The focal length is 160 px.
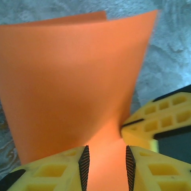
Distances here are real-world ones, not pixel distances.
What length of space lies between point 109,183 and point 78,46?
10.8 centimetres

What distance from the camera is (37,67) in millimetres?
77

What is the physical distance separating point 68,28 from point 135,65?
2.89 inches

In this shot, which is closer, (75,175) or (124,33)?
(75,175)

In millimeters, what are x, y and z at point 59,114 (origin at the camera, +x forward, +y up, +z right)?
(91, -11, -21)

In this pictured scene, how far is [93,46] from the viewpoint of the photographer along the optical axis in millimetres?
99

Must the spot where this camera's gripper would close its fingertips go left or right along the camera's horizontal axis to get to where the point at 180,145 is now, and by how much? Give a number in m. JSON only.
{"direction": "right", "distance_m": 0.045}

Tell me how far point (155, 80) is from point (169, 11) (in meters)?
0.08

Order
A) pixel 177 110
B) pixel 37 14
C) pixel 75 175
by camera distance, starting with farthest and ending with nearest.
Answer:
pixel 177 110 → pixel 37 14 → pixel 75 175

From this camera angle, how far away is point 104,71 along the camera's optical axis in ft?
0.36

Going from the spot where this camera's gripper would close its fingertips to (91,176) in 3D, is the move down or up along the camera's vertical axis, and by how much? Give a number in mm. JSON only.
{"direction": "down", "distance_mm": 25}

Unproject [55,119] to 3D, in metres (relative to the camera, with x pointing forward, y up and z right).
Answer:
(0.090, -0.014, -0.023)

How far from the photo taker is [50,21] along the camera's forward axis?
0.09 m

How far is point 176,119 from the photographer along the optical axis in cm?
10.2

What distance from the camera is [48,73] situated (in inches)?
3.22

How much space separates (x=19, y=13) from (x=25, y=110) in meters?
0.05

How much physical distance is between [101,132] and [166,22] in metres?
0.14

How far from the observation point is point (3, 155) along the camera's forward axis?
0.08m

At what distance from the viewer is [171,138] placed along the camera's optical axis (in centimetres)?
9.3

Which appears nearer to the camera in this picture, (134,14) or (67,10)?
(67,10)

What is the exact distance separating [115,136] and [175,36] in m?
0.14

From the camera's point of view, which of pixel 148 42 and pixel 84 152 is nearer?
pixel 84 152

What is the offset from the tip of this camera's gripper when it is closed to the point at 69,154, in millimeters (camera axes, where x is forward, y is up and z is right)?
(-14, 6, -20)

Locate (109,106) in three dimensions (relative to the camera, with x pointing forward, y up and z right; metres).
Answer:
(0.118, -0.008, 0.011)

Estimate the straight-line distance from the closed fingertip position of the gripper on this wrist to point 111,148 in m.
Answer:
0.04

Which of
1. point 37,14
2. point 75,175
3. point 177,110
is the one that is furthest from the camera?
point 177,110

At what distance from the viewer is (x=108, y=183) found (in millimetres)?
125
